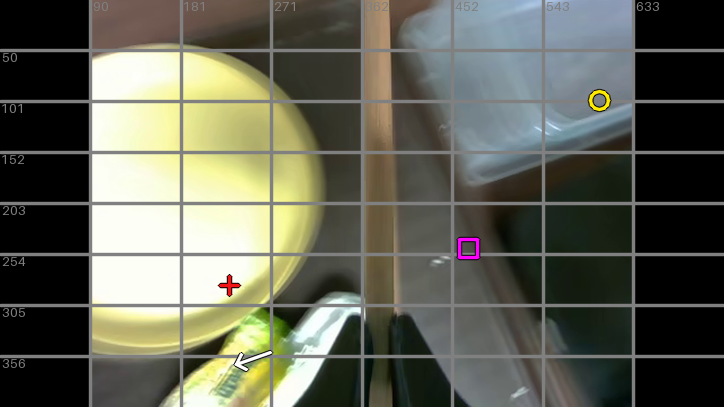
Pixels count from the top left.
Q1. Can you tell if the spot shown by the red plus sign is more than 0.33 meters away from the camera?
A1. No.

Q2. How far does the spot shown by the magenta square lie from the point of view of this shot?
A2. Around 0.259 meters.

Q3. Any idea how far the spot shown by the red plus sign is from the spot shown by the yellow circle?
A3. Around 0.317 meters.

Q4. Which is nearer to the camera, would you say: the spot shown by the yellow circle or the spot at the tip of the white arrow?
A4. The spot at the tip of the white arrow.

